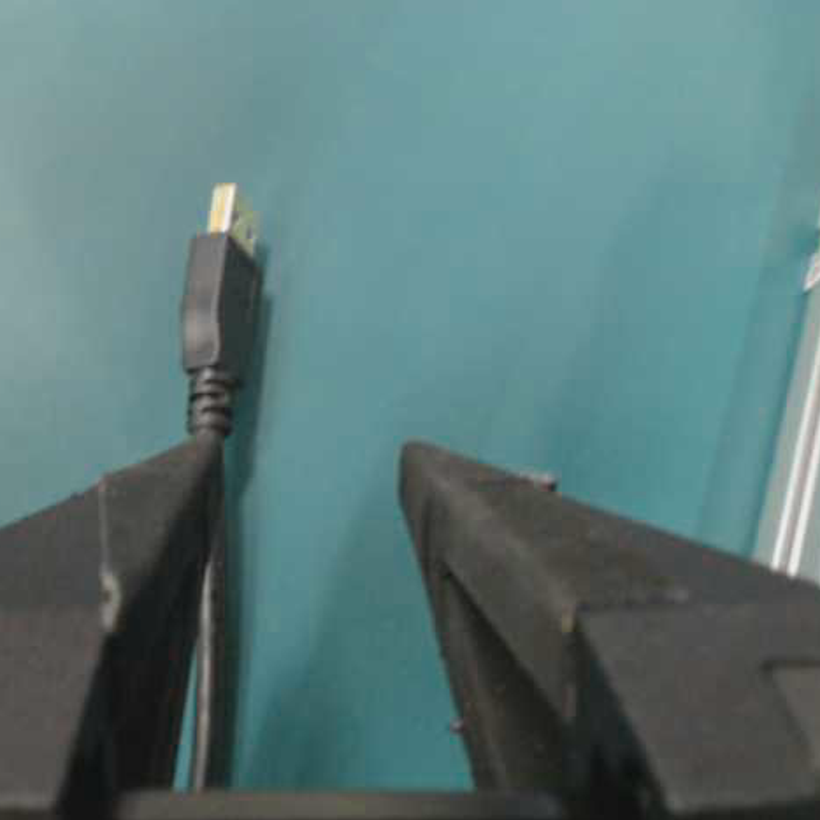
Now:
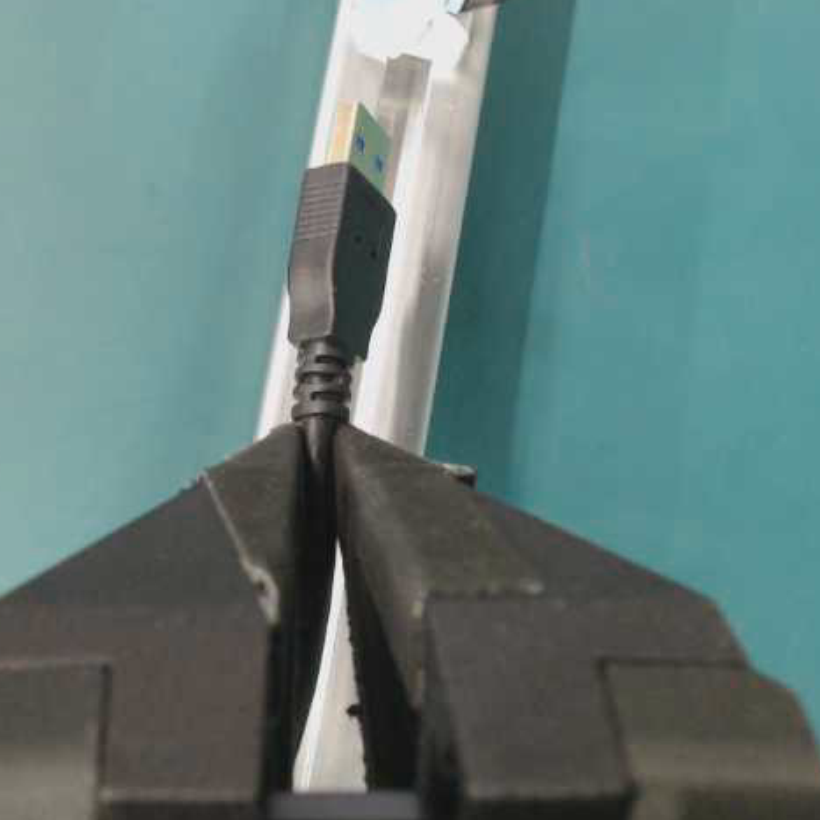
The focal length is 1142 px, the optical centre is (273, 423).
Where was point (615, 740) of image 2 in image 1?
on the gripper
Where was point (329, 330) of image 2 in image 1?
moved
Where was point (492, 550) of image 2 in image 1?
on the gripper
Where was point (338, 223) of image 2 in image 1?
moved
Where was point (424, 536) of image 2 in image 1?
on the gripper
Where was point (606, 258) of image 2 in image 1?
out of view
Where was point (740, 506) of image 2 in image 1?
out of view
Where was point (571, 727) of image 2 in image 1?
on the gripper
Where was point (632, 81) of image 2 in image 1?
out of view
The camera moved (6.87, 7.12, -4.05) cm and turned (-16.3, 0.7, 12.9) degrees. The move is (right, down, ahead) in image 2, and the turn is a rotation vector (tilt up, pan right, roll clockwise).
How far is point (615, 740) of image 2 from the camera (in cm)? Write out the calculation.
Match in image 1: it moves with the camera, so can't triangulate
Estimated depth ≈ 6.6 cm
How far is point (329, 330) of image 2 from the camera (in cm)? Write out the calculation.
Match in image 1: it moved, so can't triangulate
Estimated depth ≈ 15.4 cm
